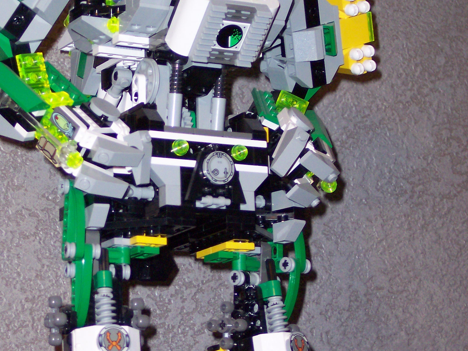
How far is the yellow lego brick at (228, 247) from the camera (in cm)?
86.5
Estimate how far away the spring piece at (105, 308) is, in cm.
83.4
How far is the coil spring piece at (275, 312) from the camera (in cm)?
87.3
